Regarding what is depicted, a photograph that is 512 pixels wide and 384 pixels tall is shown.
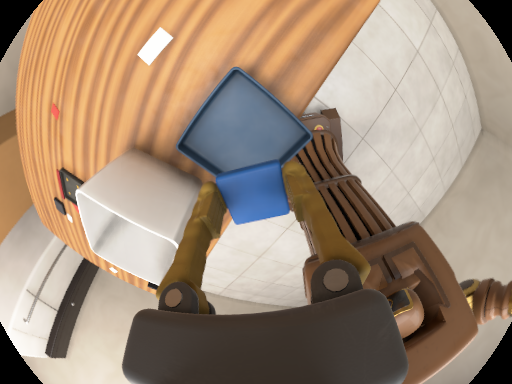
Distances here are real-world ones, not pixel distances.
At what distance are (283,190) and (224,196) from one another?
4.6 cm

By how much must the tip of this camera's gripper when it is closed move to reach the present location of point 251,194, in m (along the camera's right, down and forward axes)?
(-0.001, 0.005, -0.004)

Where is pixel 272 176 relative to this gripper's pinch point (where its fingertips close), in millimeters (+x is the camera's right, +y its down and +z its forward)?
(14, -8, -12)

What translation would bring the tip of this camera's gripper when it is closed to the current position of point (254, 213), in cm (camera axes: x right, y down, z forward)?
(0.1, 2.1, 0.7)

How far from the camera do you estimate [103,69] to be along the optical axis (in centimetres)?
15.6

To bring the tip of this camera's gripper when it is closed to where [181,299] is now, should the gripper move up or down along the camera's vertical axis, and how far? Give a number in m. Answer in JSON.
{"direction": "down", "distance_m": 0.047}

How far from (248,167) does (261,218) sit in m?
0.05

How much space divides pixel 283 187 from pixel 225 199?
4.6cm

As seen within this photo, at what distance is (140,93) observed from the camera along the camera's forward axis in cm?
19.6

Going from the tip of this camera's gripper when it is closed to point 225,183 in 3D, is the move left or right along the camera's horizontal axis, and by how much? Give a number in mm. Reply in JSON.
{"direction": "left", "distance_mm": 20}

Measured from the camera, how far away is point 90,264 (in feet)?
3.73

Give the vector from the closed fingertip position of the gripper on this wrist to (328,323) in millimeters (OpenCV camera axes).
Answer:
(20, 34, -106)

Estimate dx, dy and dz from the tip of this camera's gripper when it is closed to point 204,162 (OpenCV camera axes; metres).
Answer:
(-0.077, -0.043, 0.121)

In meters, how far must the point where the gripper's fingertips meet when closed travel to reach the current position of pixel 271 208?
0.02

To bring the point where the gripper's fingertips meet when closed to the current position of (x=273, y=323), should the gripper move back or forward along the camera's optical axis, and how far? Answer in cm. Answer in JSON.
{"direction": "back", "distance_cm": 10.1}

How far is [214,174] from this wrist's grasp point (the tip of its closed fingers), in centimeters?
13.7

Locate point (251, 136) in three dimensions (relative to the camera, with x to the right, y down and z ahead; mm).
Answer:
(-7, -82, 245)

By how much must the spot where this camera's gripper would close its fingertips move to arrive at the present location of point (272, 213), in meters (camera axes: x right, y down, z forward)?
(0.016, 0.021, 0.007)

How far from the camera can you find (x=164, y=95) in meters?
0.20

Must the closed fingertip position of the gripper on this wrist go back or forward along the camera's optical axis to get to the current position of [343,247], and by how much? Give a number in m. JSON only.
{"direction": "back", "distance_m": 0.074}
